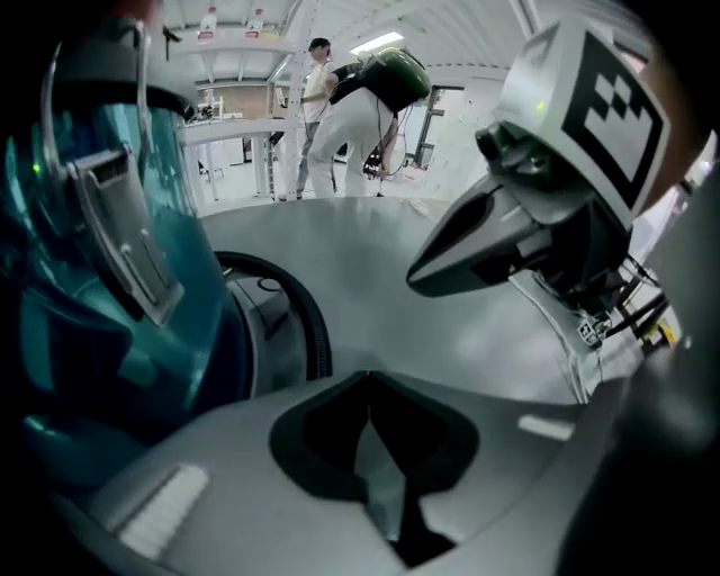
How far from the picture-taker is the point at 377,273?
0.437 m

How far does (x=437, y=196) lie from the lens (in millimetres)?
2812

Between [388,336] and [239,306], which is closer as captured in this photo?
[239,306]

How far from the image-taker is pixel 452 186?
252.9 cm

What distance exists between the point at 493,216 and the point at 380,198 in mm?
1023

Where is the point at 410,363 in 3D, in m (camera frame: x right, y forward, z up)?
(0.079, 0.276, -0.134)

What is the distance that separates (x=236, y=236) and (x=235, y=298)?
0.407 meters

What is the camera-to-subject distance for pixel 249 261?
341 millimetres

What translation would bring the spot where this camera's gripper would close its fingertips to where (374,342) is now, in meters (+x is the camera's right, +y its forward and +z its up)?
(0.009, 0.185, -0.046)

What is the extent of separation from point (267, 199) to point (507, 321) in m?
1.436

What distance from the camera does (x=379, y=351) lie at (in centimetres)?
28.4

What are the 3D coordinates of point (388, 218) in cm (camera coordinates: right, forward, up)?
(11.0, 73.7, 31.0)

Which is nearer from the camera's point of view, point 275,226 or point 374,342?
point 374,342

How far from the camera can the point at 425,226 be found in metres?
0.765

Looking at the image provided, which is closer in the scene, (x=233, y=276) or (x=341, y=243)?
(x=233, y=276)

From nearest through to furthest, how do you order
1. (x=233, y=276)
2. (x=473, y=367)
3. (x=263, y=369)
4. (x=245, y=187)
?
(x=263, y=369)
(x=473, y=367)
(x=233, y=276)
(x=245, y=187)

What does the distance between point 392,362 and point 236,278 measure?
37.5 cm

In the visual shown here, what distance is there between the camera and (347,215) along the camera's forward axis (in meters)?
0.687

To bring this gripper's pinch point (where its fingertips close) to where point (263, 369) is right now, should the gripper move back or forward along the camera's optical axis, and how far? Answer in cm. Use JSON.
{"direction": "forward", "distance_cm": 4.9}

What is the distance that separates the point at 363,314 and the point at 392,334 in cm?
6.8

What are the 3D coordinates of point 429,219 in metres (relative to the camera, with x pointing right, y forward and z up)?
(0.350, 0.851, 0.363)

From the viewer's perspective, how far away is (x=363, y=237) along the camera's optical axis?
0.564m

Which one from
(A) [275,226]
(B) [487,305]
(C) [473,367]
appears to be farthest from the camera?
(A) [275,226]

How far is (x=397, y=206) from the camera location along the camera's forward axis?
2.997ft

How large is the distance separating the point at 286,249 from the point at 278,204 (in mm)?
394

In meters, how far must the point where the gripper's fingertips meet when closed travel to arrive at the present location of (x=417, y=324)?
0.254

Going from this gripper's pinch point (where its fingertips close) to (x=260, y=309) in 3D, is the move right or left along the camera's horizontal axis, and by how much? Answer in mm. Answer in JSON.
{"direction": "left", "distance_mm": 140}
